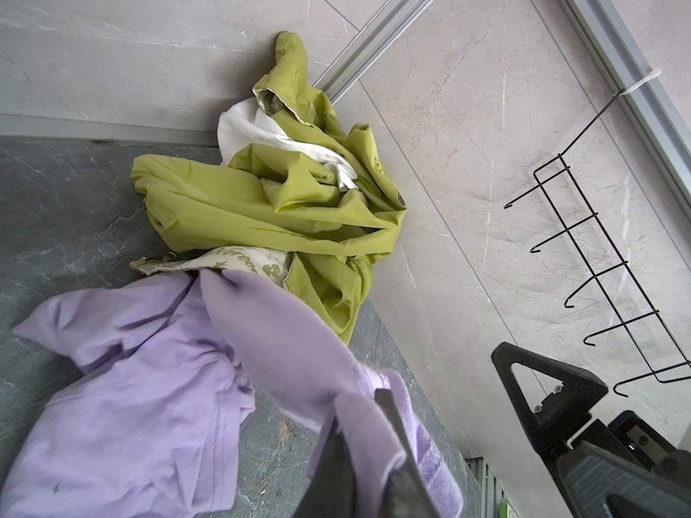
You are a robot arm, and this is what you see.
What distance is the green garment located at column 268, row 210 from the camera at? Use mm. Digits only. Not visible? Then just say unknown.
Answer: 306
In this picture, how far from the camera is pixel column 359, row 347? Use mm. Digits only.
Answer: 468
